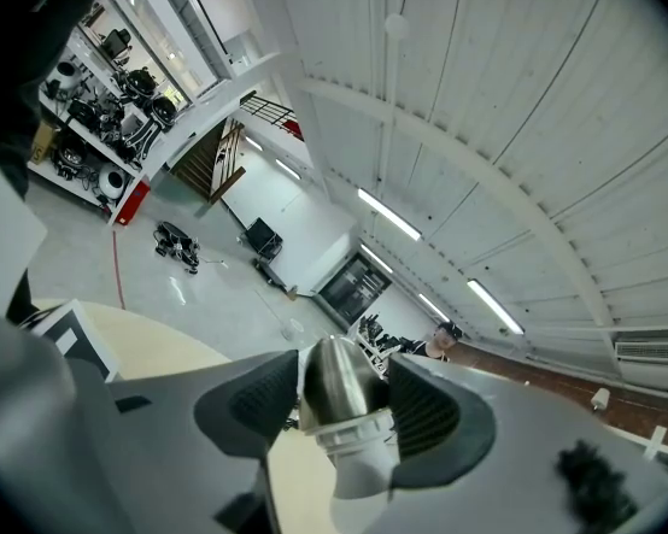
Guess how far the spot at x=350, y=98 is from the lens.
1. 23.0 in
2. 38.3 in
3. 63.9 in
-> 3.
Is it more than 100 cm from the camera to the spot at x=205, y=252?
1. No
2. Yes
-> 2.
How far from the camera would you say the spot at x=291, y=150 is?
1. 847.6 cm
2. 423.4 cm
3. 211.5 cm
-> 2.
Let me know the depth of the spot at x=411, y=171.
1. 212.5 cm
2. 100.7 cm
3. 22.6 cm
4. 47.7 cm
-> 1.
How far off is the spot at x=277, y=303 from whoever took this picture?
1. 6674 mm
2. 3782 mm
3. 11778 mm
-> 2.
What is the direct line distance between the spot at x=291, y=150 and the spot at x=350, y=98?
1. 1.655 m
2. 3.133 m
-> 2.
